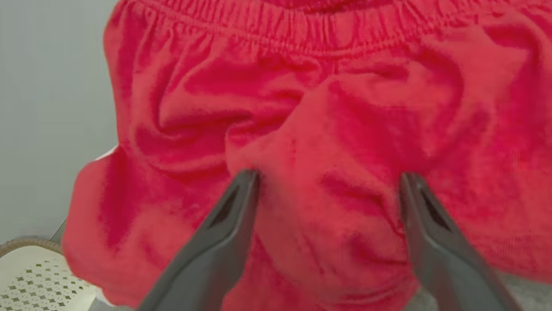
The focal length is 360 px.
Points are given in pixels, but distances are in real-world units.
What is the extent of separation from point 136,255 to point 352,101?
0.098 meters

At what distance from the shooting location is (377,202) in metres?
0.107

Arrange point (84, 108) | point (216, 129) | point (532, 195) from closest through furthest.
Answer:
point (532, 195) < point (216, 129) < point (84, 108)

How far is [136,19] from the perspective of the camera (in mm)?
148

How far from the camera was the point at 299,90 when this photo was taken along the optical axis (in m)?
0.125

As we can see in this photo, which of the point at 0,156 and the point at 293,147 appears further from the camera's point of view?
the point at 0,156

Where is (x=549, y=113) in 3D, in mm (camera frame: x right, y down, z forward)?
(82, -13, 97)

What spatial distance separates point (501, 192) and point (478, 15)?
6.2cm

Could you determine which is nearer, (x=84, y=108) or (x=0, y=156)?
(x=0, y=156)

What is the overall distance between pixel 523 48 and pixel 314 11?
0.256 ft

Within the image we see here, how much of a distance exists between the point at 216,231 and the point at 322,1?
10.5 cm

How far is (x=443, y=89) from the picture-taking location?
0.362 ft

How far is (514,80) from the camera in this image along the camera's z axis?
0.104 metres

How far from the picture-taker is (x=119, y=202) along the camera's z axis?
155mm

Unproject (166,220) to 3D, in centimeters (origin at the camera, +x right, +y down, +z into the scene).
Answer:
(-4.2, 2.5, 14.0)

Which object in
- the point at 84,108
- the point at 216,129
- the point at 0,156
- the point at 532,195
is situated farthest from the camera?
the point at 84,108

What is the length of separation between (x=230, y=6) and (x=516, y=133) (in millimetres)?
109

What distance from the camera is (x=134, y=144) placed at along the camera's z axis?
0.142 m

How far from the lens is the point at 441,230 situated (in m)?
0.079

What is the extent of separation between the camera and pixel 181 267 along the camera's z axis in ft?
0.238

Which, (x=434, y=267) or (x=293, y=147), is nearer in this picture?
(x=434, y=267)

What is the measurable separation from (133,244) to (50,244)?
42.4 centimetres

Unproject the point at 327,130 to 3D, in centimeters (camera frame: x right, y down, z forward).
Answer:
(1.7, -0.8, 11.3)
